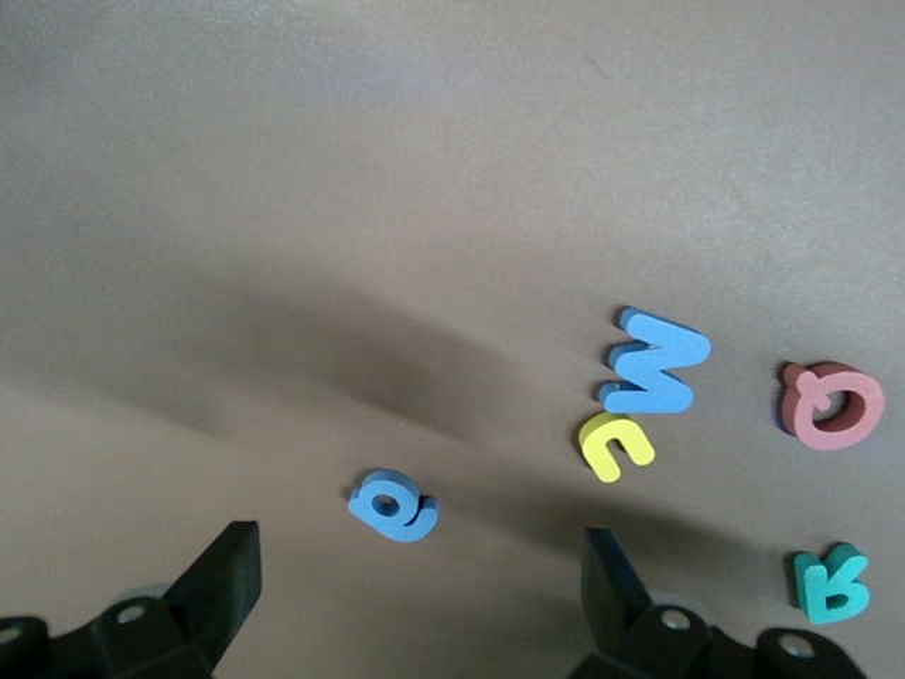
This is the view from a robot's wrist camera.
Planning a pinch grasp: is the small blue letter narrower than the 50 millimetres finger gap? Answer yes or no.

Yes

